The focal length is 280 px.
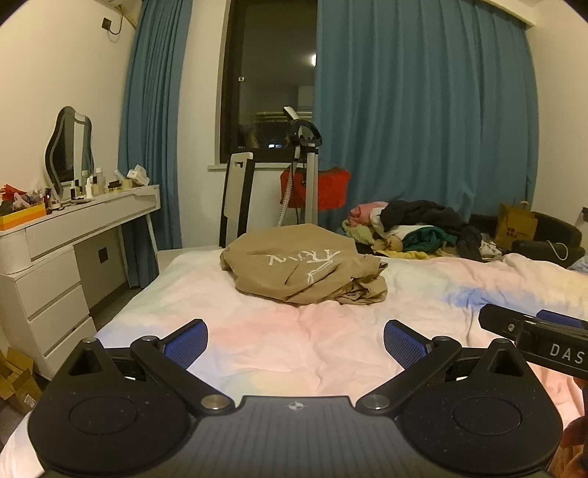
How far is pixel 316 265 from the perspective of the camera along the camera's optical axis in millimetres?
535

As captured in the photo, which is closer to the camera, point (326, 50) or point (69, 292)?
point (69, 292)

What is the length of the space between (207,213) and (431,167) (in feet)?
4.98

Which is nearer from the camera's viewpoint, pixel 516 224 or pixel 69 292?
pixel 69 292

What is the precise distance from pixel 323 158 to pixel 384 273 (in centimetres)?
110.5

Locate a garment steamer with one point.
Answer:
(303,166)

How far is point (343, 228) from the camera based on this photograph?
155.5cm

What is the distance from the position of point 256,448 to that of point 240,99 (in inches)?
79.74

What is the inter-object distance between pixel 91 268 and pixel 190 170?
938mm

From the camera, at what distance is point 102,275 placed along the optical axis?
4.851 ft

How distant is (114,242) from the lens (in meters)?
1.58

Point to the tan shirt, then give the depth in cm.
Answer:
(305, 270), 53.2 cm

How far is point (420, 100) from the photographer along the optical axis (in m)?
1.39

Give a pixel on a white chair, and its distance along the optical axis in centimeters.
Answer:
[237,199], 126.9 centimeters

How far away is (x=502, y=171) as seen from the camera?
143.1 centimetres

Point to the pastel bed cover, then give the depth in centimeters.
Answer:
(286, 342), 40.7 centimeters

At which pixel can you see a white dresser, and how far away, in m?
[70,235], 0.842 m

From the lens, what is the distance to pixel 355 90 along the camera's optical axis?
1410mm

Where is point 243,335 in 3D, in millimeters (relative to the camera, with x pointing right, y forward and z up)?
(-86, 419, -127)

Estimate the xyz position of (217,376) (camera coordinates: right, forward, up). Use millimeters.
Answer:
(-108, 332, -163)

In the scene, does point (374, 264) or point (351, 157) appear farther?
point (351, 157)

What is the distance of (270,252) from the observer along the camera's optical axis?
623mm
